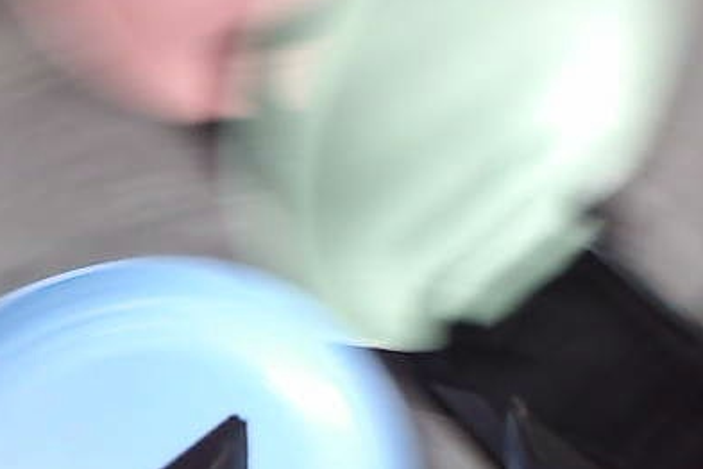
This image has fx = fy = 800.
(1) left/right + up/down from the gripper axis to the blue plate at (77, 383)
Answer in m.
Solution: It's 0.119 m to the left and 0.095 m down.
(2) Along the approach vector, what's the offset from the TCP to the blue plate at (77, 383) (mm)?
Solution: It's 177 mm.
